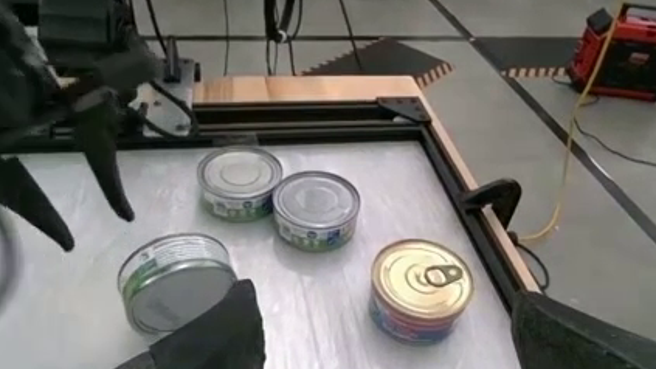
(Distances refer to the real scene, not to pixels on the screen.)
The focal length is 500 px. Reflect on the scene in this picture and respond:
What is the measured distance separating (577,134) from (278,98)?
2.097 m

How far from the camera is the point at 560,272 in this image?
5.451ft

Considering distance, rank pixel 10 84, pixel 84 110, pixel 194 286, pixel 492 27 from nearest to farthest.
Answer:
pixel 10 84
pixel 84 110
pixel 194 286
pixel 492 27

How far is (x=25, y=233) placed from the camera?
0.479 metres

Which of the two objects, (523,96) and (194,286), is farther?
(523,96)

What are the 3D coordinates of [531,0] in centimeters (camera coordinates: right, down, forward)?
(150.8, -135.8, 374.0)

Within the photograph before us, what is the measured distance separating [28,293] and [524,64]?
9.642 feet

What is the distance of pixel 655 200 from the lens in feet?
6.564

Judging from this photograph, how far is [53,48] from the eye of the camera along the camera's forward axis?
511mm

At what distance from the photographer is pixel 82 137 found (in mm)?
326

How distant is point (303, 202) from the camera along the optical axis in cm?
49.1

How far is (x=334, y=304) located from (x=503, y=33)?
3.196 metres

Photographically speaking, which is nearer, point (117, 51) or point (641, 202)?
point (117, 51)

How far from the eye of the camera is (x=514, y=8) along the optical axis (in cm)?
359.6

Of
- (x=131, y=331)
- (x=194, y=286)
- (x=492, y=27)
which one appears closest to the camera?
(x=194, y=286)

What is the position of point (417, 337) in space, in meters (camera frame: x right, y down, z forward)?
(0.073, 0.124, 0.395)

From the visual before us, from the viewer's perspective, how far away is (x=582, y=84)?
264.9 cm

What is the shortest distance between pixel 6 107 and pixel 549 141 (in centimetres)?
235.4

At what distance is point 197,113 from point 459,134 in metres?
1.822

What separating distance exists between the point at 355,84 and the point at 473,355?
0.441 m

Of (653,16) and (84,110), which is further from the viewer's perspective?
(653,16)

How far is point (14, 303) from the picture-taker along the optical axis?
0.417 meters

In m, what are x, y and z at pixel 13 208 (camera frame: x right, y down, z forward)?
(-0.202, 0.016, 0.327)
